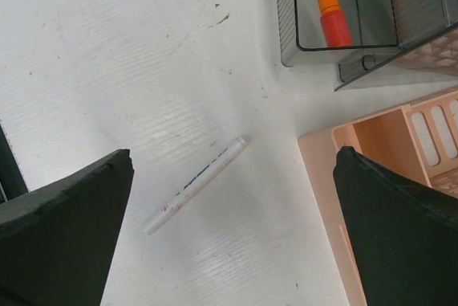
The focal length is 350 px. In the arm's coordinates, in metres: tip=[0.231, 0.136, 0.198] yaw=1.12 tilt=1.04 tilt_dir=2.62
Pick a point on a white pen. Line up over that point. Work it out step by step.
White pen: at (213, 169)
Spot straight below the gripper: (212, 166)
Error right in the picture ≈ 0.001 m
Error up in the picture ≈ -0.003 m
Picture right, in the arm's axes = (cos(yaw), sin(yaw)) = (cos(1.12), sin(1.12)) = (0.436, 0.900)
Picture up, in the arm's axes = (-sin(yaw), cos(yaw)) = (-0.900, 0.436)
Move = error right × picture right + error up × picture up = 0.001 × (0.436, 0.900) + (-0.003) × (-0.900, 0.436) = (0.003, 0.000) m
Goal = tip + move = (0.231, 0.136) + (0.003, 0.000) = (0.234, 0.136) m
Distance to move = √(0.003² + 0.000²) = 0.003 m
Lined up before moving (within 0.02 m)? 0.003 < 0.02, so yes
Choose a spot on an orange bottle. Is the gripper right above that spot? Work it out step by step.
Orange bottle: at (334, 18)
Spot straight below the gripper: (212, 166)
Error right in the picture ≈ 0.096 m
Error up in the picture ≈ 0.120 m
Picture right, in the arm's axes = (cos(yaw), sin(yaw)) = (cos(1.12), sin(1.12)) = (0.436, 0.900)
Picture up, in the arm's axes = (-sin(yaw), cos(yaw)) = (-0.900, 0.436)
Move = error right × picture right + error up × picture up = 0.096 × (0.436, 0.900) + 0.120 × (-0.900, 0.436) = (-0.066, 0.139) m
Goal = tip + move = (0.231, 0.136) + (-0.066, 0.139) = (0.165, 0.275) m
Distance to move = √((-0.066)² + 0.139²) = 0.154 m
Lined up (within 0.02 m)? 0.154 ≥ 0.02, so no
